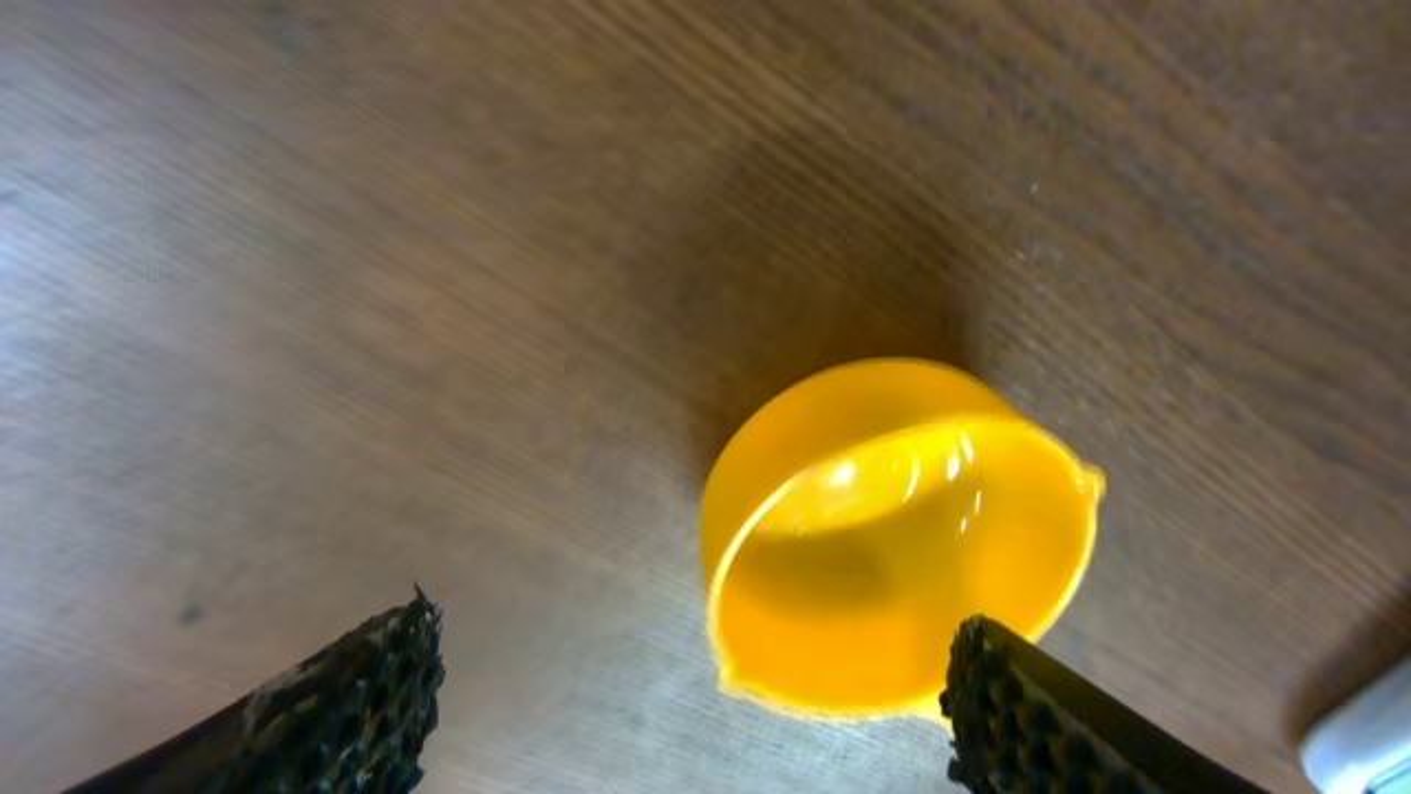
[request] What does the yellow scoop near 898,506 measure across?
(A) 10.6 cm
(B) 6.5 cm
[reply] (B) 6.5 cm
[request] Along the viewing direction, how far away is the yellow scoop near 898,506?
(A) 25.9 cm
(B) 14.1 cm
[reply] (B) 14.1 cm
